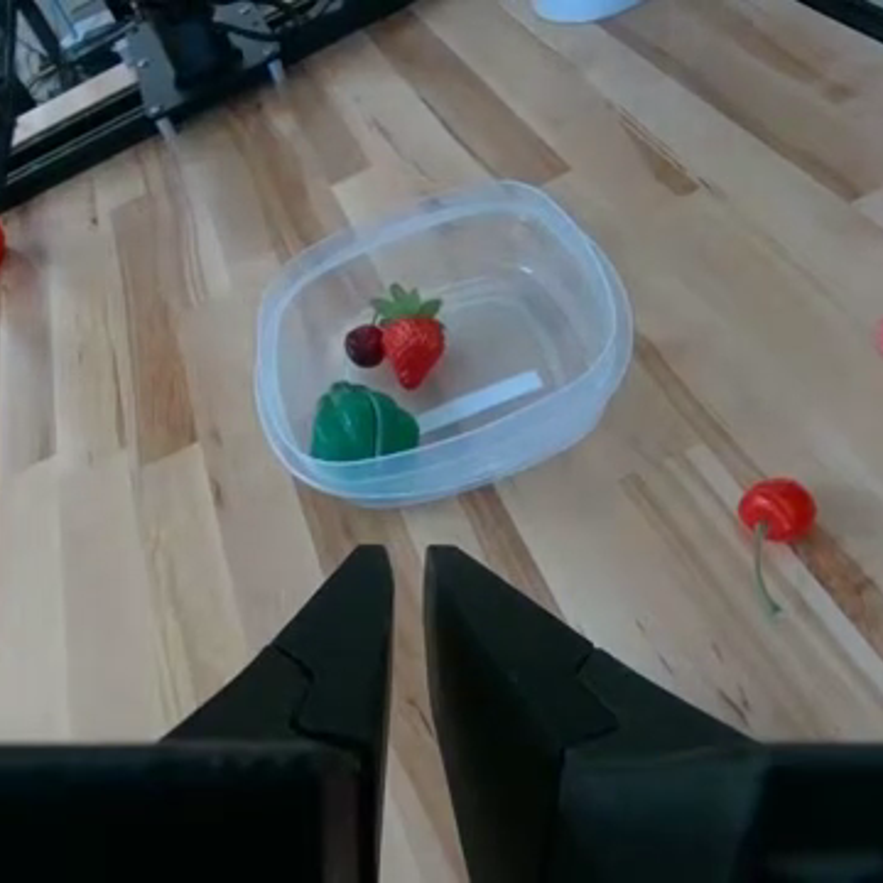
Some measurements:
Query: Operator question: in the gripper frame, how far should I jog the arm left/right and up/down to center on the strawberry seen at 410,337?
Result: right 2.0 centimeters, then down 2.6 centimeters
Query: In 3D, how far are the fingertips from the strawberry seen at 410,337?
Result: 29.0 centimeters
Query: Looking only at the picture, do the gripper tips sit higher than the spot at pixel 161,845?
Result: yes
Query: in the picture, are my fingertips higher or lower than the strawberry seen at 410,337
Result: lower
